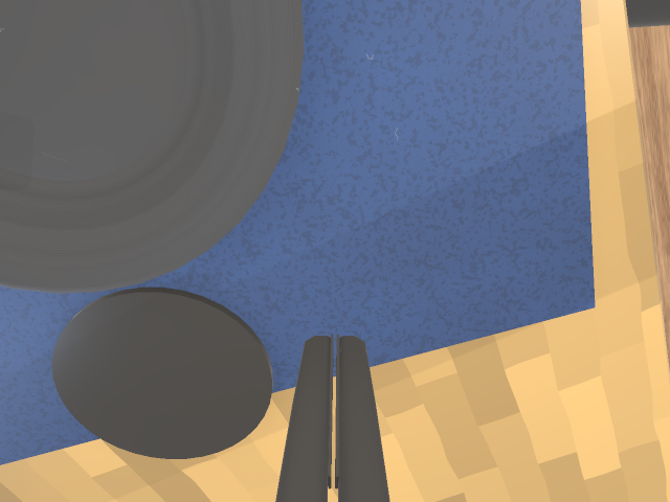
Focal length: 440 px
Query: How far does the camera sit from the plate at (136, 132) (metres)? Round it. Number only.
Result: 0.15
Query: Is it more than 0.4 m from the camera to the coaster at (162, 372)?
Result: no
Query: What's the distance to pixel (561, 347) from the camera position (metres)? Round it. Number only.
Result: 0.20
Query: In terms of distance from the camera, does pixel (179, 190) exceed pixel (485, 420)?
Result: no
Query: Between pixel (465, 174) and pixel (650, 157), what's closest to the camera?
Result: pixel (465, 174)
